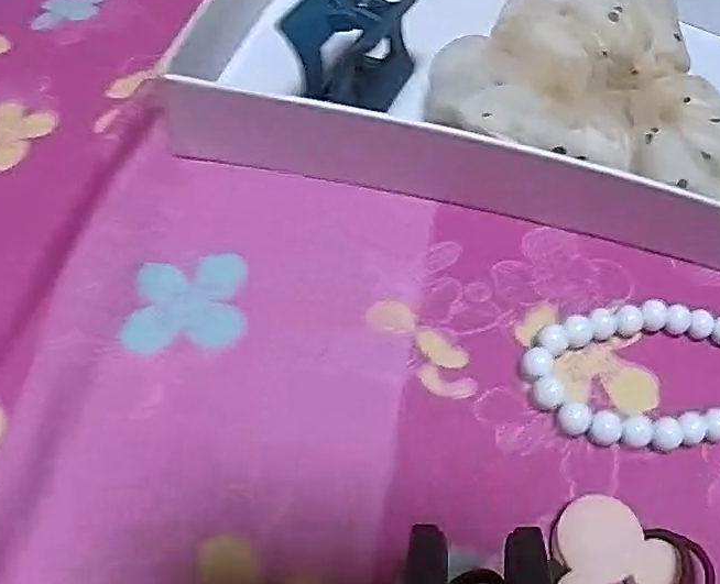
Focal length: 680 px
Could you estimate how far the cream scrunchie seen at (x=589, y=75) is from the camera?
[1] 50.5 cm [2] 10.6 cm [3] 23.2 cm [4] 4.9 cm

3

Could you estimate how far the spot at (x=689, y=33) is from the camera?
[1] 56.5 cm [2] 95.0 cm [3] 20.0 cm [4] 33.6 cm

4

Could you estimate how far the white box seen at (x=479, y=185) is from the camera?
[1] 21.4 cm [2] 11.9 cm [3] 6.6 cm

1

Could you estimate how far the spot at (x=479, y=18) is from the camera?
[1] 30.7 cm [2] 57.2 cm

1

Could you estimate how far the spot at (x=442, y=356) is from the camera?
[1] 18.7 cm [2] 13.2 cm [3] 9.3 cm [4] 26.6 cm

1

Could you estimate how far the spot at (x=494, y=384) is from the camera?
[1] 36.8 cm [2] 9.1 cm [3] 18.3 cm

3

